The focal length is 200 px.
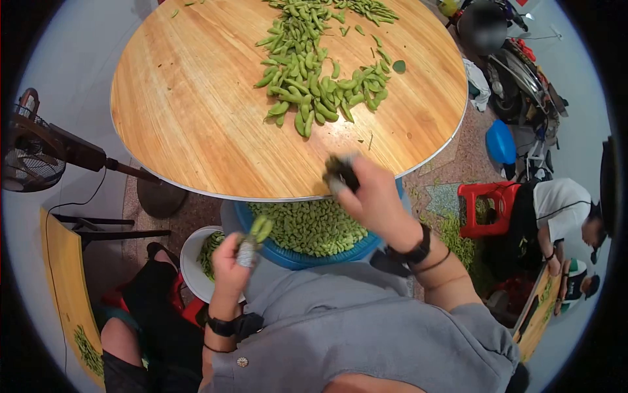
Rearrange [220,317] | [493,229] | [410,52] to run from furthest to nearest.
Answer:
[493,229]
[410,52]
[220,317]

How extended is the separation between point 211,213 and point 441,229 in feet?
4.75

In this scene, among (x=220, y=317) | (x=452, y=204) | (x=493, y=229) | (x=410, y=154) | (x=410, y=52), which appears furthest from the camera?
(x=452, y=204)

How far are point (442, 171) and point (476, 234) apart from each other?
19.92 inches

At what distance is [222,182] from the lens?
11.62 inches

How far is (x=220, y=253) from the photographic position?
10.73 inches

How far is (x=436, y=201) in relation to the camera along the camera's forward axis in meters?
1.15

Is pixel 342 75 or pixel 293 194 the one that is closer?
pixel 293 194

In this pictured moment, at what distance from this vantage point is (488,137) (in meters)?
1.19

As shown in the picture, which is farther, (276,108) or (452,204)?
(452,204)

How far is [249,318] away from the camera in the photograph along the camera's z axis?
29.1cm

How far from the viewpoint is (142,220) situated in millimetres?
956

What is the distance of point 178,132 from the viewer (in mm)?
298

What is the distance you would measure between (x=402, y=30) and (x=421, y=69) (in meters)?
0.16

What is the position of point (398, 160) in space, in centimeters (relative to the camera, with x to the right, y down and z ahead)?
(15.3, -4.9, 32.6)

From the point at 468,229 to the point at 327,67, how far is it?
4.397ft

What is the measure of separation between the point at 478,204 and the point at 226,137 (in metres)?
1.69

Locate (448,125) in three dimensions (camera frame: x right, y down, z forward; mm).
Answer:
(305, -139, 353)

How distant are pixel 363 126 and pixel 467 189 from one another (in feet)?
4.14

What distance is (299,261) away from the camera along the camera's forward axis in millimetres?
460

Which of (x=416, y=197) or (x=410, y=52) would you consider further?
(x=416, y=197)

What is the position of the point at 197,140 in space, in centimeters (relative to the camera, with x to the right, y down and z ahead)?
(-19.5, -8.3, 30.0)

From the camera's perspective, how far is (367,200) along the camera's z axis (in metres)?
0.23
